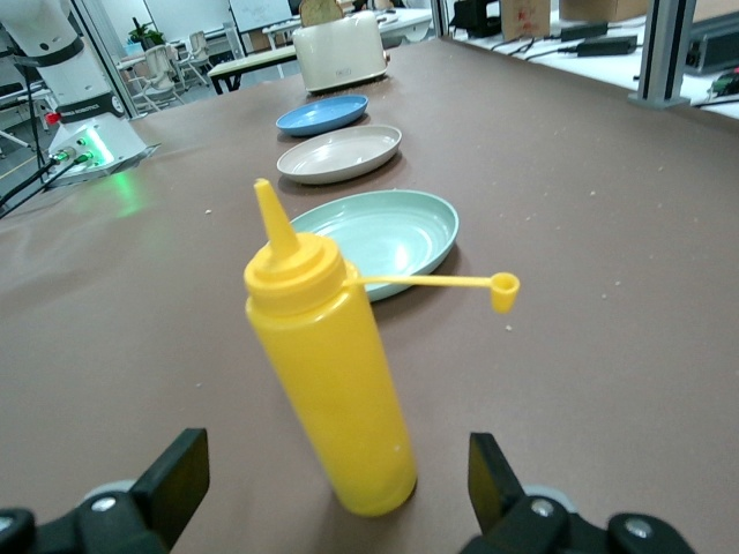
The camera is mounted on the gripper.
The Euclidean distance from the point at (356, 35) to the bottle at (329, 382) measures 116.9 cm.
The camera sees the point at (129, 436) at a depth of 31.9 cm.
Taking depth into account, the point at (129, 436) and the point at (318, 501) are 16.1 cm apart.
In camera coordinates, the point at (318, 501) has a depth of 24.9 cm.
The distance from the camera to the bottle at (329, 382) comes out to 17.9 cm.
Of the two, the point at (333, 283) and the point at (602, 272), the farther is the point at (602, 272).
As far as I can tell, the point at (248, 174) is 76.4 cm from the camera.
